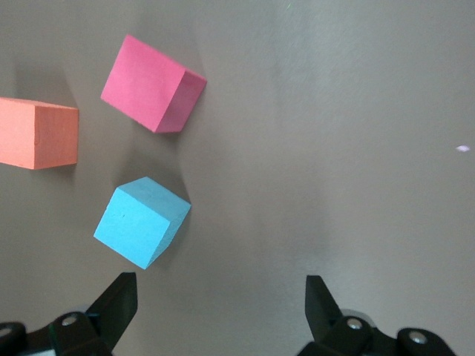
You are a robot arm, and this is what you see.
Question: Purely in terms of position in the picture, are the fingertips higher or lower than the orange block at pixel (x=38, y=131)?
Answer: lower

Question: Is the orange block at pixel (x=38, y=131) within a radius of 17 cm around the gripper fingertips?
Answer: nope

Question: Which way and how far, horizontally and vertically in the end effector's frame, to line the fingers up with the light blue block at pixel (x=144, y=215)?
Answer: 7.8 cm to the left, 2.1 cm up

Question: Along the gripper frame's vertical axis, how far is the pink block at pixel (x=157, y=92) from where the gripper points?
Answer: 13.0 cm up

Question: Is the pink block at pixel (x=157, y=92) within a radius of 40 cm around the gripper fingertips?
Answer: yep

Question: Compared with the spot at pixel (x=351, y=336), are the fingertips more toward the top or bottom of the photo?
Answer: top

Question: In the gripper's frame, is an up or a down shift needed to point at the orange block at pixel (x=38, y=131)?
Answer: up

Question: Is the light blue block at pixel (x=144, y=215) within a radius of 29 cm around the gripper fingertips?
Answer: yep

